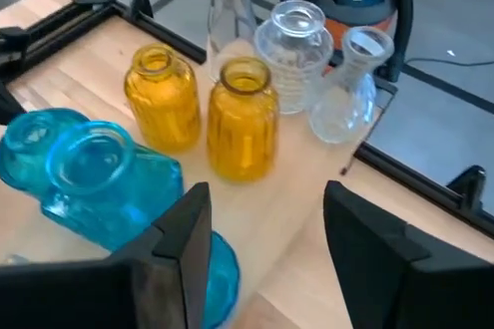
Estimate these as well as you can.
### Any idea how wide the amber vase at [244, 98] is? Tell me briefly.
About 2.1 inches, judging by the image.

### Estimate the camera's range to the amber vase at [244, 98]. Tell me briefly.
9.2 inches or so.

